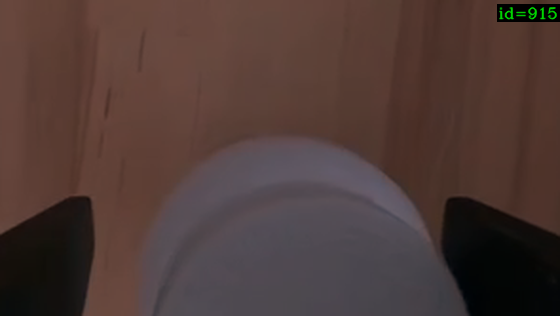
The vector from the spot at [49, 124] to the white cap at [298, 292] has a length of 15.6 centimeters.
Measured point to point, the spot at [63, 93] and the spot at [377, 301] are 16.1 centimeters apart.
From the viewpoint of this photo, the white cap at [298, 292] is 8.7 centimeters away.
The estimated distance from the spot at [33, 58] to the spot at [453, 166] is 15.7 centimeters.
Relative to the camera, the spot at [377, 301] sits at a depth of 8.8 centimeters.
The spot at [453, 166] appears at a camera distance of 23.1 centimeters.
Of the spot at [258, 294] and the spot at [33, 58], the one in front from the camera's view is the spot at [258, 294].
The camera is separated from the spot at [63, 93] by 21.4 centimeters.
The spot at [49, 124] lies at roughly 21.4 centimeters from the camera.
